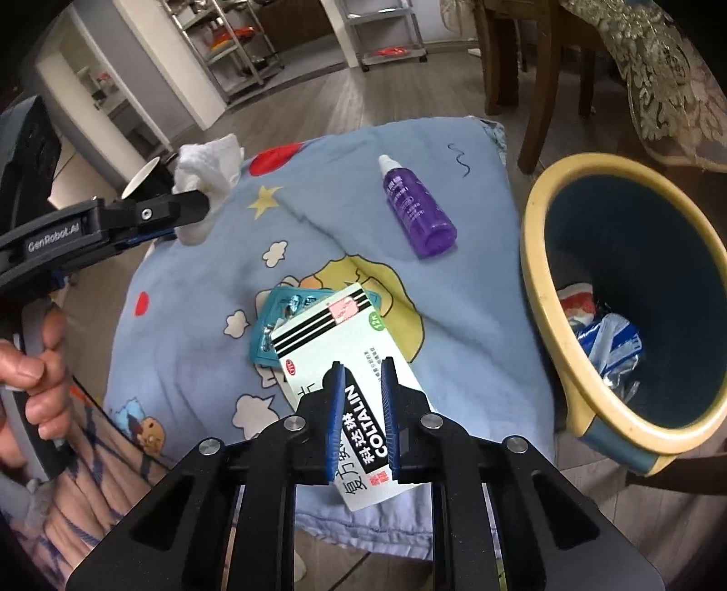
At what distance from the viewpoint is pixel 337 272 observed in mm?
229

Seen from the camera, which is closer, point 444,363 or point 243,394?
point 444,363

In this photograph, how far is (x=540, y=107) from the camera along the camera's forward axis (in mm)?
354

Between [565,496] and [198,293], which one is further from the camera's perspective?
[198,293]

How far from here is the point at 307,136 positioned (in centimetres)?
85.2

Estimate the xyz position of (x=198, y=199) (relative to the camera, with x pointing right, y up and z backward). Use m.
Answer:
(-0.093, 0.056, -0.129)

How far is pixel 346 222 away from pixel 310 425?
0.659 ft

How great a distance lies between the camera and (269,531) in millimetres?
39

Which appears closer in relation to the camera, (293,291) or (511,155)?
(293,291)

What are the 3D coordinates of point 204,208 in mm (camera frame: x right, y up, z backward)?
(-90, 52, -133)

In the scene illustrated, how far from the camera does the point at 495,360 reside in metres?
0.155

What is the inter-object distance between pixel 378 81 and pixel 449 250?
3.950 feet

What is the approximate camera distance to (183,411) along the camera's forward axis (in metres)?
0.206

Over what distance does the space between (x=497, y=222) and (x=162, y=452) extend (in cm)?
36.5

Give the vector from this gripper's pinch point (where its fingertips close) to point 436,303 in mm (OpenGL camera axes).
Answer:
(47, 35, -54)

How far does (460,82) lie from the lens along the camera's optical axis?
2.598 ft

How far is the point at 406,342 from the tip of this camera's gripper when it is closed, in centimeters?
6.2

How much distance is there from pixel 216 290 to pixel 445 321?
0.230 metres

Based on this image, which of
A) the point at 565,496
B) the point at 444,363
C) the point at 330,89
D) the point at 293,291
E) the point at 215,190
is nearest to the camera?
the point at 565,496

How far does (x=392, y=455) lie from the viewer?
0.071 m

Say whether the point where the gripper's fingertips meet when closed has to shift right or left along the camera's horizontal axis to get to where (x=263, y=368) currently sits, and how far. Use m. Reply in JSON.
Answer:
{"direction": "left", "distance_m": 0.081}

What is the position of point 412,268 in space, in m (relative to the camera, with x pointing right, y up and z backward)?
(0.035, 0.023, -0.201)

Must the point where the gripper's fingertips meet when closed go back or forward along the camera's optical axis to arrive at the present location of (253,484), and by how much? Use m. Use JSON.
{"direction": "back", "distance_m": 0.079}

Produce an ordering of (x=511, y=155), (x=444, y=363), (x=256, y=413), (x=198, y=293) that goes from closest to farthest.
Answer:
(x=444, y=363) < (x=256, y=413) < (x=198, y=293) < (x=511, y=155)

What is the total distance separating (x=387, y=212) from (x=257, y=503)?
231 mm

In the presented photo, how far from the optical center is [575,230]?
0.229 m

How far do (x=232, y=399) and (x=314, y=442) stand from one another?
16.6 centimetres
